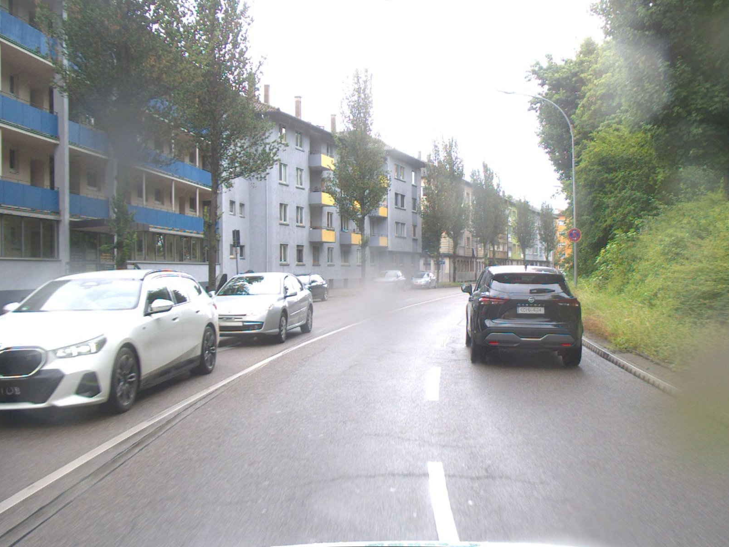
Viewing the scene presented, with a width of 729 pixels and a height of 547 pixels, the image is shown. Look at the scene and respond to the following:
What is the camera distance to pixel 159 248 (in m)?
39.8

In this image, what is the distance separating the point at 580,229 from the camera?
32394mm

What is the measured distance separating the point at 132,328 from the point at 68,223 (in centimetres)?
2096

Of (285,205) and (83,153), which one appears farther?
(285,205)

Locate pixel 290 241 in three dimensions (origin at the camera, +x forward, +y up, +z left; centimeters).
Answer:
(5289, 220, 526)

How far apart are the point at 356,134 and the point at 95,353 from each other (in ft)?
142

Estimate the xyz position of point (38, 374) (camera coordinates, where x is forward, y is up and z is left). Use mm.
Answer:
(7371, -951, 3218)

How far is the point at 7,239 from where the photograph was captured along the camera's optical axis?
1049 inches

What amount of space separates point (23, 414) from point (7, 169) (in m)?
21.9

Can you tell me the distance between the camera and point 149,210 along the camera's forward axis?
34965 millimetres

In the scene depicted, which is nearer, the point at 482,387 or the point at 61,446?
the point at 61,446

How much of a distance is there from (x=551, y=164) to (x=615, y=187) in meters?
29.8

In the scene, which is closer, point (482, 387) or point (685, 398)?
point (685, 398)

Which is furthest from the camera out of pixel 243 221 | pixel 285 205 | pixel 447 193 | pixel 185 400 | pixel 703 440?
pixel 447 193

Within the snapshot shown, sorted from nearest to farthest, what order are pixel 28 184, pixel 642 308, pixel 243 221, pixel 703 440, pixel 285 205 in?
pixel 703 440, pixel 642 308, pixel 28 184, pixel 243 221, pixel 285 205

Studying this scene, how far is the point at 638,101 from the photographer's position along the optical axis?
2314cm

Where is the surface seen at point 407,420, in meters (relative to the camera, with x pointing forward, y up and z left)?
(7.90, -1.50, -0.46)

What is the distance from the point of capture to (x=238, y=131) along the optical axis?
28.3 m

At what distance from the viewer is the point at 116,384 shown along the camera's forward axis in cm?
787

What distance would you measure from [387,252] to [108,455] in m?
64.2

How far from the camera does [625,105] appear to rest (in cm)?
2501

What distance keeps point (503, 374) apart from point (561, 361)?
2.94 ft

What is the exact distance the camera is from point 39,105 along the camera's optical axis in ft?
94.7
